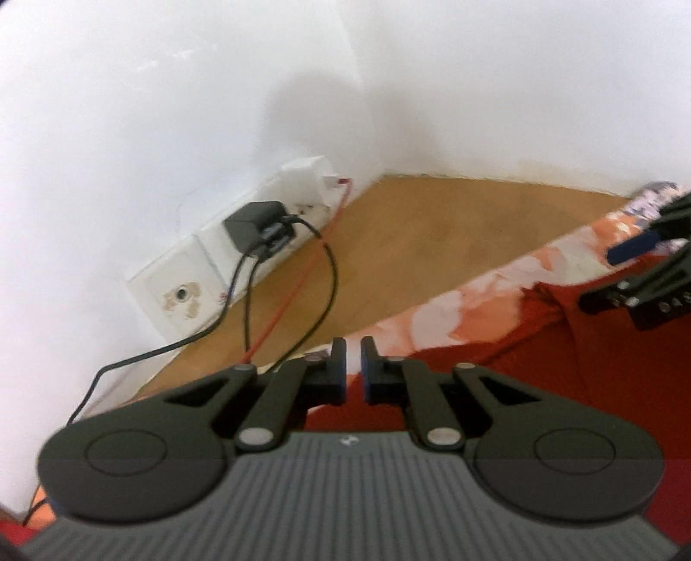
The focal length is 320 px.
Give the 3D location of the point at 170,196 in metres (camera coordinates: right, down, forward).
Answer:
(-0.180, -0.070, 0.276)

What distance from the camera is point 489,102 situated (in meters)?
0.364

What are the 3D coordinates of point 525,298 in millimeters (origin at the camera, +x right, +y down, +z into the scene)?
(131, 23, 220)

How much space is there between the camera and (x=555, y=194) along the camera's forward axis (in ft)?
1.180

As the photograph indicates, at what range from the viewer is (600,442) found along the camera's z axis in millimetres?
46

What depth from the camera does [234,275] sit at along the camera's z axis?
31.6 cm

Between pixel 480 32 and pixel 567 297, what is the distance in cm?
34.0

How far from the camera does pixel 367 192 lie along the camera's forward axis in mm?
502

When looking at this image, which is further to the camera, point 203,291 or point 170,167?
point 203,291

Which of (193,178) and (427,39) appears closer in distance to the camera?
(193,178)

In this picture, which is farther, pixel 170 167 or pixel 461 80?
pixel 461 80

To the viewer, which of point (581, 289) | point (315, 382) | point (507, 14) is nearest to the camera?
point (315, 382)

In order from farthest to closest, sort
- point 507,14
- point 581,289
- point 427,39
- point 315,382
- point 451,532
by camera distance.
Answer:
point 427,39 > point 507,14 > point 581,289 > point 315,382 > point 451,532

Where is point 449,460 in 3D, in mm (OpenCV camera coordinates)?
(18, 37, 51)

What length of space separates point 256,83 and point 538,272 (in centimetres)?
35.9

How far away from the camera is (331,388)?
94 millimetres

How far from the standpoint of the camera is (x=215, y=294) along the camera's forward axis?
0.325 meters

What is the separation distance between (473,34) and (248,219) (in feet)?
1.179

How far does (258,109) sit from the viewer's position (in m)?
0.332

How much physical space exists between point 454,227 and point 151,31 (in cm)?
40.0

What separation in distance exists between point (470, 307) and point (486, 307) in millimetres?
13

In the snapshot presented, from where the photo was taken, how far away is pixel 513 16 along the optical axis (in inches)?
10.40

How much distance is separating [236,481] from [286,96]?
40.8 centimetres
